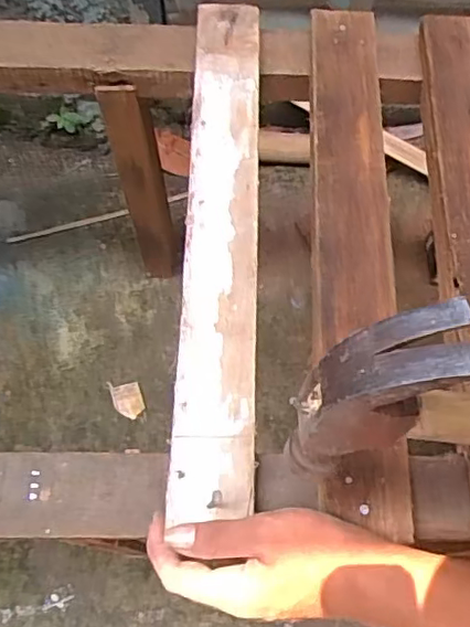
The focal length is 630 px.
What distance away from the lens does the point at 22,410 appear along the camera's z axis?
34.60 inches

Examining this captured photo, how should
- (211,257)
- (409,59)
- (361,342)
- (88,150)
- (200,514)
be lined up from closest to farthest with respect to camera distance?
1. (361,342)
2. (200,514)
3. (211,257)
4. (409,59)
5. (88,150)

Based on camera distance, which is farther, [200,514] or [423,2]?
[423,2]

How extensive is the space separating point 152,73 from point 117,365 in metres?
0.443

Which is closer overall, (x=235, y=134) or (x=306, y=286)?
(x=235, y=134)

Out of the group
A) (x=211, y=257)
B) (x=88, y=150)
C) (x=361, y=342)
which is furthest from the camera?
(x=88, y=150)

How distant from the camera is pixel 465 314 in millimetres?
254

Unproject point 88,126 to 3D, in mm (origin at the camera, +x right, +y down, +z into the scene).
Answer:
(-237, -305, 1029)

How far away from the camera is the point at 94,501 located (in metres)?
0.426

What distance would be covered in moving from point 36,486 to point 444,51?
1.615 ft

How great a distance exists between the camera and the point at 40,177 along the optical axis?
1.047 meters

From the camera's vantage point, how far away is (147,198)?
750mm

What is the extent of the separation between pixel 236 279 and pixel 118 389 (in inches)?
18.20

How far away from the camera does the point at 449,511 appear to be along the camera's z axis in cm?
41.5

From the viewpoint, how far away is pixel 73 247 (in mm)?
975

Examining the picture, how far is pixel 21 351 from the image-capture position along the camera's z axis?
2.996ft

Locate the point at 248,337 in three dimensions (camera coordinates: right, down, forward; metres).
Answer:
(0.010, 0.017, 0.447)

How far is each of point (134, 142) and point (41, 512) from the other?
0.397 m

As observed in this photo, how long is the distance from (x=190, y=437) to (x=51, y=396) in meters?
0.517

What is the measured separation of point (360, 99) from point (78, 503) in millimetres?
393

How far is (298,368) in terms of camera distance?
35.33 inches

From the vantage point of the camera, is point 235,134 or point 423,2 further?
point 423,2

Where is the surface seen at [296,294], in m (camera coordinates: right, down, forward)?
(0.093, -0.030, 0.941)
